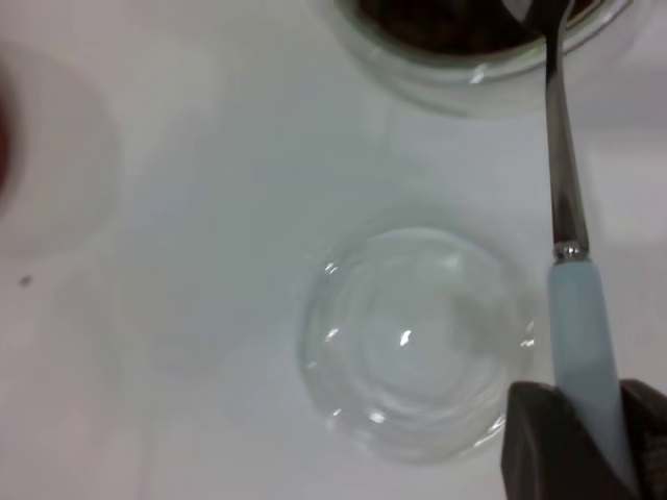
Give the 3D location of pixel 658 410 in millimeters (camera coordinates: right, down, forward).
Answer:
(56, 27, 109)

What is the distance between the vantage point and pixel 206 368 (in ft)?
0.885

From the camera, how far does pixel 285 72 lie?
242 millimetres

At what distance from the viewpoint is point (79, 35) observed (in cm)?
26.5

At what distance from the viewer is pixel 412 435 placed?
24.9 cm

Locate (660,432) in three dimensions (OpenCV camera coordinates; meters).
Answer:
(0.055, 0.030, 0.106)

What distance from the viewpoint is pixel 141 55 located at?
0.847 ft

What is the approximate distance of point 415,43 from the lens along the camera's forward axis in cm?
20.0

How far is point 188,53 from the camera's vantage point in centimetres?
25.2

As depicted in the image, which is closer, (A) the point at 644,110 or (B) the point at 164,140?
(A) the point at 644,110

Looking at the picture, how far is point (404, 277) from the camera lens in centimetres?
24.1

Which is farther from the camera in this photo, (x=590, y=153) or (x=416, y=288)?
(x=416, y=288)

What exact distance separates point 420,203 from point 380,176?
0.018 m

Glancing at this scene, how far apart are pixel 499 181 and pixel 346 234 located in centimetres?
6.0

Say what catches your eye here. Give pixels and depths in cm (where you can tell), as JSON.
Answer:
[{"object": "cup lid", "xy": [418, 345], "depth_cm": 24.3}, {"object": "blue spoon", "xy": [583, 333], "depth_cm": 9.8}, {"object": "glass coffee cup", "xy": [469, 64]}]

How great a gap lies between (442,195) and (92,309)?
0.527 ft

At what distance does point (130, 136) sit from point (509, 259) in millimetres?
159

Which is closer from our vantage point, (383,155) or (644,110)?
(644,110)
